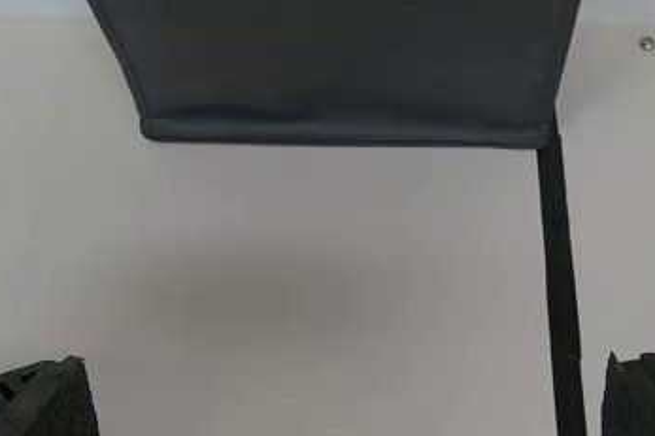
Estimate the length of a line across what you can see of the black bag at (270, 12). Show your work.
True size ≈ 28.7 cm
Opposite edges: (95, 12), (576, 12)
Size in the image = 576 - 95 = 481 px
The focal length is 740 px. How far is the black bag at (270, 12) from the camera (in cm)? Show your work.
Distance = focal length · true size / size in the image = 740 · 28.7 / 481 = 44.2 cm
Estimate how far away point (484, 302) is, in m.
0.485
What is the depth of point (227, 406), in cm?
45.2
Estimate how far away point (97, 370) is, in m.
0.461
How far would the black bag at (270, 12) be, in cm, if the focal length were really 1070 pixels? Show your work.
Distance = focal length · true size / size in the image = 1070 · 28.7 / 481 = 63.8 cm
